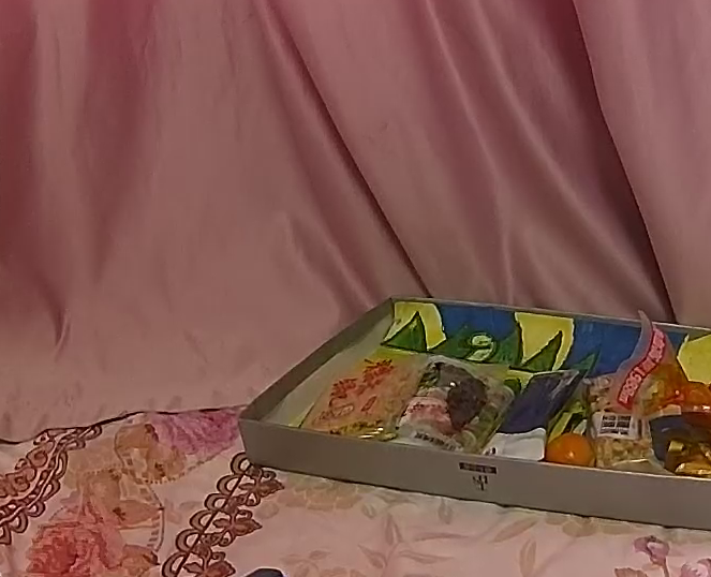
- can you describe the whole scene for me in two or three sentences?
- a shallow grey box with a blue, green and yellow patterned inside sits on a pale flowery cloth. it holds several clear plastic packets, a small round orange item and some shiny orange and gold things on the right. draped pink fabric hangs behind it.
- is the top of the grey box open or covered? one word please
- open
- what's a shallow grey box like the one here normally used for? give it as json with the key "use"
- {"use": "holding and carrying small items"}
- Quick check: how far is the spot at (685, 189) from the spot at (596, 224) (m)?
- 0.093 m.
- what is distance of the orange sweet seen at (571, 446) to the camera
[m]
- 0.487 m.
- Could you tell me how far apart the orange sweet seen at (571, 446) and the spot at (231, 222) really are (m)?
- 0.422 m.
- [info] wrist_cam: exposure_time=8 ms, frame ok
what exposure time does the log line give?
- the exposure time is 8 ms.
